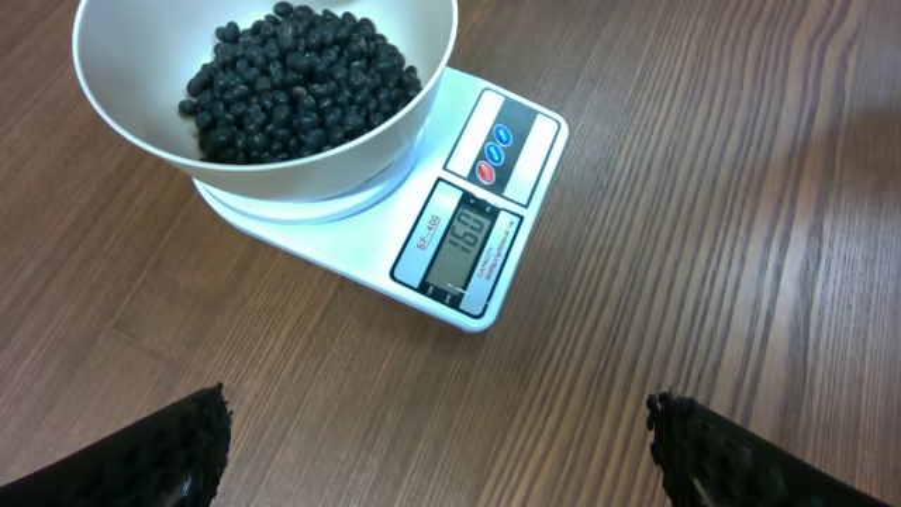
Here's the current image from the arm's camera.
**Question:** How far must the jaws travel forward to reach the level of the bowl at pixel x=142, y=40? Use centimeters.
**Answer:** In the gripper's forward direction, the gap from the tips to the bowl at pixel x=142, y=40 measures 18 cm.

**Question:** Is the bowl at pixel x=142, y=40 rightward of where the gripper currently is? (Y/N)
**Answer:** N

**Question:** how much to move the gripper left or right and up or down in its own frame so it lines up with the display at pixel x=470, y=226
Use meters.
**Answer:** Aligning the claw with the display at pixel x=470, y=226 in the gripper frame takes 0.01 m right and 0.03 m down.

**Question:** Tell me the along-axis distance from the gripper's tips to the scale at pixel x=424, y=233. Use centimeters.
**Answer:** Along the gripper's pointing direction, the scale at pixel x=424, y=233 lies ahead of the fingertips by 17 cm.

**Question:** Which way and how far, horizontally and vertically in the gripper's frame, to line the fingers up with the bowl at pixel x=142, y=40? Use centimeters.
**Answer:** Aligning the claw with the bowl at pixel x=142, y=40 in the gripper frame takes 16 cm left and 7 cm up.

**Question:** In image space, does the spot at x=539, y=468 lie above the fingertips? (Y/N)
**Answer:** N.

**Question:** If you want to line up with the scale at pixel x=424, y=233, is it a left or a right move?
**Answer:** Relative to my fingers, the scale at pixel x=424, y=233 is on my left.

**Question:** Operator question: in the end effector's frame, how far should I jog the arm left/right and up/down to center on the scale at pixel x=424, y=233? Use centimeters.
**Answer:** Aligning the claw with the scale at pixel x=424, y=233 in the tool frame takes 2 cm left and 3 cm down.

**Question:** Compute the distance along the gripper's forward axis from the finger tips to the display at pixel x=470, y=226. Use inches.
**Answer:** Along where the gripper points, the separation between its tips and the display at pixel x=470, y=226 is 7 in.

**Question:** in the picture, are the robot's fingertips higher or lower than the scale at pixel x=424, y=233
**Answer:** The robot's fingertips are lower in the picture.

